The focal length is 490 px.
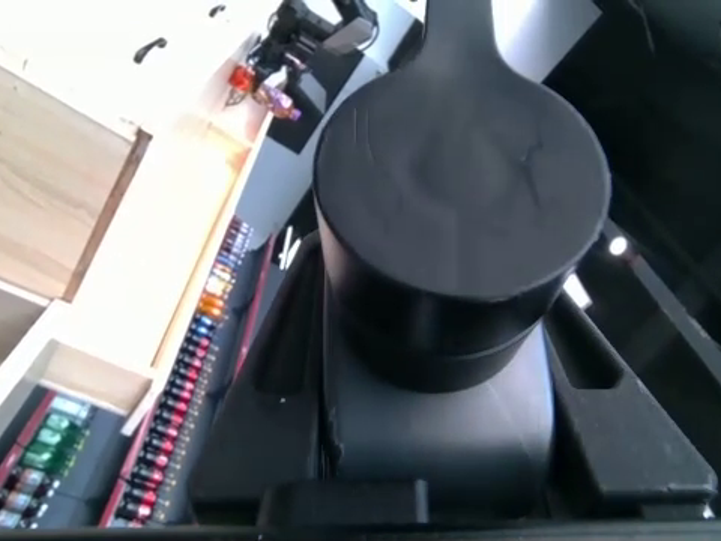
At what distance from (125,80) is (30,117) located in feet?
0.41

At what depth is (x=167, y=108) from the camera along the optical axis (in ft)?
2.19

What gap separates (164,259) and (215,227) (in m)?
0.15

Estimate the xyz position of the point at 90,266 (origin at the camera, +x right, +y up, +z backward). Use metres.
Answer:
(-0.383, 0.006, -0.697)

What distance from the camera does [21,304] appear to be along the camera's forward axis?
0.71 meters

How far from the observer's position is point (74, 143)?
60.4 centimetres

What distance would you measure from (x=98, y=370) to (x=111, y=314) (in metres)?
0.14

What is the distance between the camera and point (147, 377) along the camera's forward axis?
0.80 m

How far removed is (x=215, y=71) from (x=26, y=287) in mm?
491

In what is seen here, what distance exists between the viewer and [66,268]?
696 millimetres

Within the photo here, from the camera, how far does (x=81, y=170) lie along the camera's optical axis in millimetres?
622

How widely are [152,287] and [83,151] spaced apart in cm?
45.5

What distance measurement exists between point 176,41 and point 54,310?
516mm

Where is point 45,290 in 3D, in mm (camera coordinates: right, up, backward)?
(-458, -29, -713)

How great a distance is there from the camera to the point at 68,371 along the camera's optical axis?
31.35 inches

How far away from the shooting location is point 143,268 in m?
1.04

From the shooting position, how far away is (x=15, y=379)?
57.4 centimetres

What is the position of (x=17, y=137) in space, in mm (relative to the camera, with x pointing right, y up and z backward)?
(-419, 163, -598)
